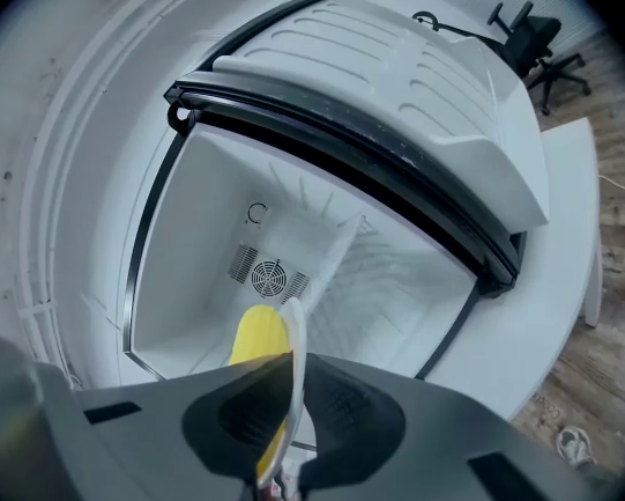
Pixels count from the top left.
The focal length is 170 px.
The estimated distance from the surface at x=451, y=225 to the surface at x=181, y=205 is 13 inches.
The surface at x=357, y=279 sits 16 inches from the camera.
Between the surface at x=258, y=290 and the surface at x=428, y=237, the more distant from the lens is the surface at x=258, y=290.
Relative to the camera, the surface at x=181, y=205 sits at a depth of 8 inches.
How much farther the surface at x=364, y=352 is than the surface at x=451, y=225 from the camera: 7 inches.
The distance between the lens and the surface at x=177, y=144 is 7 inches.
The estimated distance from the surface at x=357, y=279 to the surface at x=428, y=237 is 9 inches.
